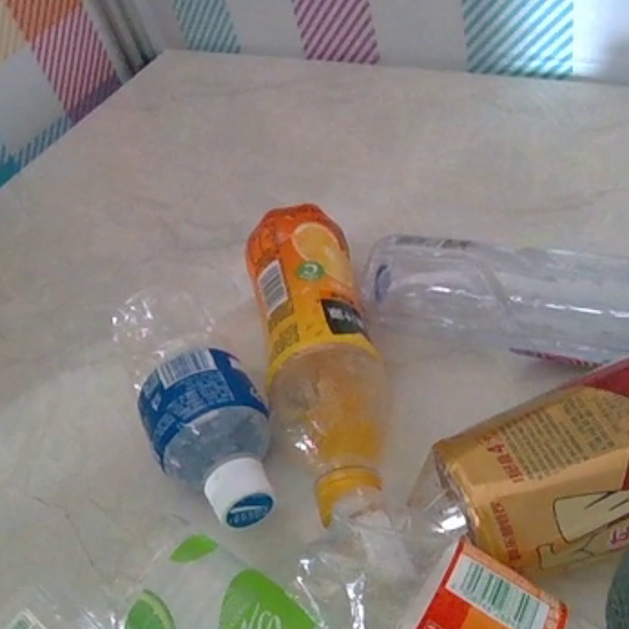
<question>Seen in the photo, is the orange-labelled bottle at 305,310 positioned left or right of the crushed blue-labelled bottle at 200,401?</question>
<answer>right</answer>
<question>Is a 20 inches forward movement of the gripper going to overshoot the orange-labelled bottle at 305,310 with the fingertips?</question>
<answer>yes</answer>
